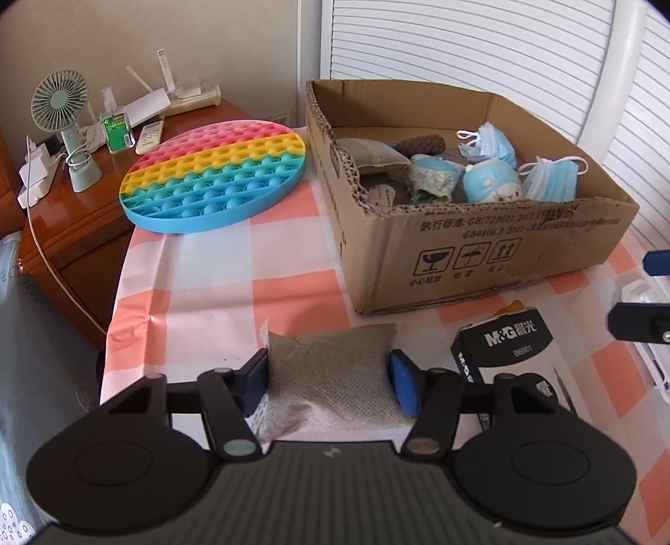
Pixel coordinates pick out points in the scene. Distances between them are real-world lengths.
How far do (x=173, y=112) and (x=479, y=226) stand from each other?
670 mm

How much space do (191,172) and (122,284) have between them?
0.423 ft

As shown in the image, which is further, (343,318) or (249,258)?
(249,258)

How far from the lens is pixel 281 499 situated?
4.5cm

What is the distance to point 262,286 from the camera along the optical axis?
0.199 metres

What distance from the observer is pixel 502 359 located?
5.73 inches

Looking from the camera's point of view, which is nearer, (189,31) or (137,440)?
(137,440)

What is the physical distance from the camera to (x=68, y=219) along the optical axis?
13.13 inches

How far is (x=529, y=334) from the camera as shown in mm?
154

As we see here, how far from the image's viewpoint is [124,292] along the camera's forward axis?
19.1cm

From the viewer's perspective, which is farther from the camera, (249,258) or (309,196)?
(309,196)

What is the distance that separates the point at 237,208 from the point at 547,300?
251 millimetres

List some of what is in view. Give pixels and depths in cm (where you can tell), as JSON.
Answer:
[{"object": "fan", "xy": [67, 122]}, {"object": "cardboard box", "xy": [482, 252], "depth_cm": 15.8}, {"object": "grey fabric pouch", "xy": [331, 377], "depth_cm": 13.5}, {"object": "wooden nightstand", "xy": [63, 227]}, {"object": "rainbow pop-it disc", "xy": [214, 172], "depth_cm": 26.6}]

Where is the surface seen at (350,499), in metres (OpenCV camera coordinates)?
(0.003, 0.038, 0.045)

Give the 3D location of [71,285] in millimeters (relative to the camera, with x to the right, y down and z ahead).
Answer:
(-417, 7, 369)

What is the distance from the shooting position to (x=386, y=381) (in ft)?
0.441

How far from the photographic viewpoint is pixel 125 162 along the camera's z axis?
1.388 feet

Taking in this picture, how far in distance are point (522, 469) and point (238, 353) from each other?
0.502 feet
